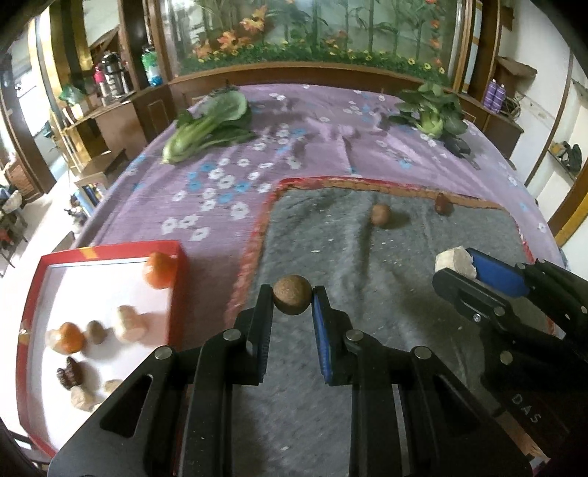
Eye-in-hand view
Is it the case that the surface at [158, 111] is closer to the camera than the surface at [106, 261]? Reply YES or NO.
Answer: NO.
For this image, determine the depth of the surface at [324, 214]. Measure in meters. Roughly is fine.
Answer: I'd estimate 0.25 m.
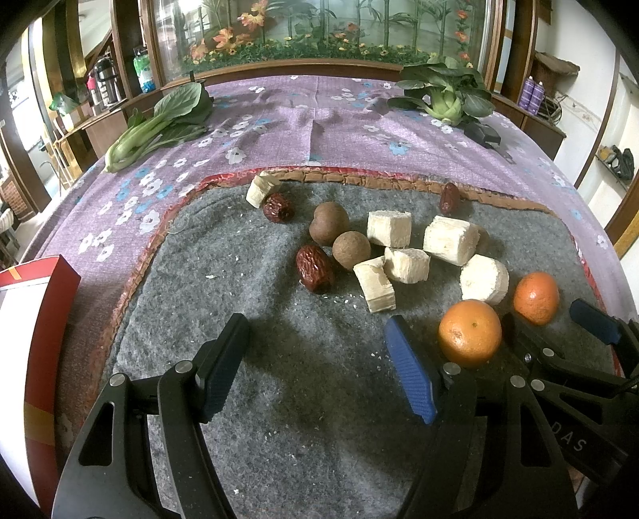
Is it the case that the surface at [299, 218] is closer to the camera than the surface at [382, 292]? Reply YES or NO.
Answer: NO.
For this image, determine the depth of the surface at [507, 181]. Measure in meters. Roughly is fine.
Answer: I'd estimate 0.22 m.
